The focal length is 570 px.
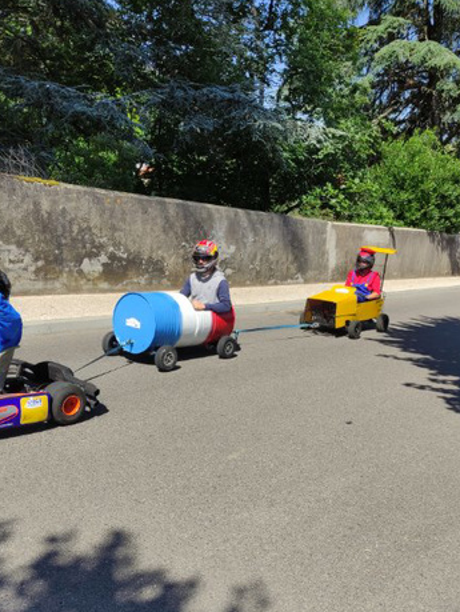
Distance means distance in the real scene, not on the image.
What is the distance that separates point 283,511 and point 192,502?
25.0 inches

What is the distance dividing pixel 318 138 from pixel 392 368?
10579 millimetres

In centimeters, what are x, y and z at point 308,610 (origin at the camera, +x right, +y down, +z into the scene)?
(41, 158, 285)

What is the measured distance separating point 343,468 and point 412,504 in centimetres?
70

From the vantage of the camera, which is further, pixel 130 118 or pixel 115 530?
pixel 130 118

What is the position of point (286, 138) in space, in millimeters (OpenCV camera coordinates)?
(1527, -4504, 15661)

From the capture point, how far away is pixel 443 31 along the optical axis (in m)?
25.6

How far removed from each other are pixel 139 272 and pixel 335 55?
10365mm

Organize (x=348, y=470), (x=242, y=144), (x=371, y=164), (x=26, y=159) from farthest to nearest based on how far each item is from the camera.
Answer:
1. (x=371, y=164)
2. (x=242, y=144)
3. (x=26, y=159)
4. (x=348, y=470)

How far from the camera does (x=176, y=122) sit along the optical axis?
15.7m

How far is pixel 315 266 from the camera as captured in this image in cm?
1623

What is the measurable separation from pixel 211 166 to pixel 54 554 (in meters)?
15.0

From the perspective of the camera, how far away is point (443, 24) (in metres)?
25.4

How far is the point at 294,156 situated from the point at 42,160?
7.59 m

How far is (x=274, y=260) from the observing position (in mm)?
15015

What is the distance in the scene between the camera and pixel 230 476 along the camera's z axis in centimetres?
433

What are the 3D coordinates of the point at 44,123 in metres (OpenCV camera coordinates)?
(-4.46, -4.38, 14.38)

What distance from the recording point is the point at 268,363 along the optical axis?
7.98m

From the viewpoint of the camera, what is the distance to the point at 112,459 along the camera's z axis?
4574 mm

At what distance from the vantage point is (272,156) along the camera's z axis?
16193 mm

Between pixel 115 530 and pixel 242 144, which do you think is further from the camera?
pixel 242 144

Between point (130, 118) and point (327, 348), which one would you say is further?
point (130, 118)

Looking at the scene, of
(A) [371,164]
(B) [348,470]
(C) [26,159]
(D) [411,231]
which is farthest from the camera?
(A) [371,164]
